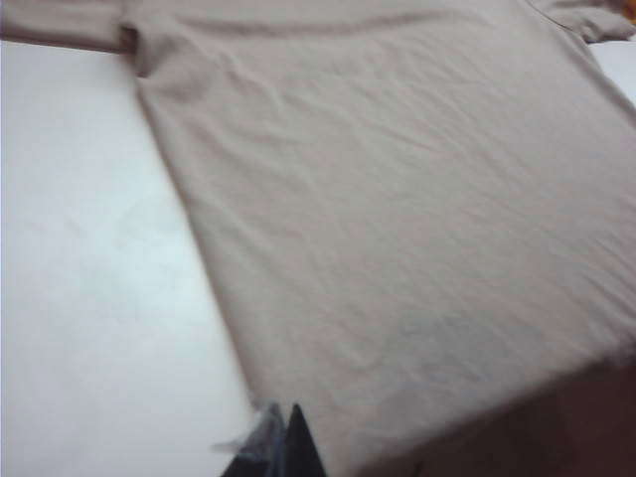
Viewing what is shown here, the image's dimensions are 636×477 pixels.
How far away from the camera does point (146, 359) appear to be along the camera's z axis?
0.681 ft

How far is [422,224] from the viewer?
30.8 centimetres

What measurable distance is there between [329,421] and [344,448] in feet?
0.044

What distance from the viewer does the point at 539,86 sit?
1.529 feet

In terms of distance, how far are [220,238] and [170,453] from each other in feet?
0.358

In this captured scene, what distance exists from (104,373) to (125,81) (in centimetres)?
18.7

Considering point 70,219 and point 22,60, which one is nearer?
point 70,219

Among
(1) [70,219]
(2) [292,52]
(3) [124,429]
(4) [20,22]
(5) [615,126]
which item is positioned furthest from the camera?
(5) [615,126]

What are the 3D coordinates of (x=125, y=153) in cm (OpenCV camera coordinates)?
(-11.6, -5.0, 26.2)

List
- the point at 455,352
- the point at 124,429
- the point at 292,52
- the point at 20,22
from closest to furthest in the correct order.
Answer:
1. the point at 124,429
2. the point at 455,352
3. the point at 20,22
4. the point at 292,52

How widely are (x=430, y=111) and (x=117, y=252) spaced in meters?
0.272

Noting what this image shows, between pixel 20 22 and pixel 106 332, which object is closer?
pixel 106 332

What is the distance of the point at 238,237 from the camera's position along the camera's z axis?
0.836 ft

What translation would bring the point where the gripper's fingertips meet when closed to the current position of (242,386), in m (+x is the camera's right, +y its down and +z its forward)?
(-0.030, 0.032, 0.120)

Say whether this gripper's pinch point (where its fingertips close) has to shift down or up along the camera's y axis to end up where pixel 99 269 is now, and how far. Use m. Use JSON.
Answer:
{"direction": "up", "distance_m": 0.023}

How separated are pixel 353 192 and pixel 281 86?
102 mm

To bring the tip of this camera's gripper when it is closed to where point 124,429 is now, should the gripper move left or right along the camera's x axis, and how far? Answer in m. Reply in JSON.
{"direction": "left", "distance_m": 0.075}

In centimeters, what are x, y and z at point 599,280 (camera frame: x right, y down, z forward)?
(20.2, 3.0, 33.5)

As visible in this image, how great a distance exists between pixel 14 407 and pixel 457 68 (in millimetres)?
425

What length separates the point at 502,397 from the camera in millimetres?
254

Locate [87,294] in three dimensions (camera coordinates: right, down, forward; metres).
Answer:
(-0.113, 0.026, 0.214)

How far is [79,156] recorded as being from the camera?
25.2 centimetres

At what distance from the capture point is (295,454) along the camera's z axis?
0.080m

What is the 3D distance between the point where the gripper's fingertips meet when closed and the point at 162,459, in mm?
123

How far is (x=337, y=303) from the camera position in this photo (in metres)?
0.252

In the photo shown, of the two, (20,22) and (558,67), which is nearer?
(20,22)

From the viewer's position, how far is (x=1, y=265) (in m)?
0.209
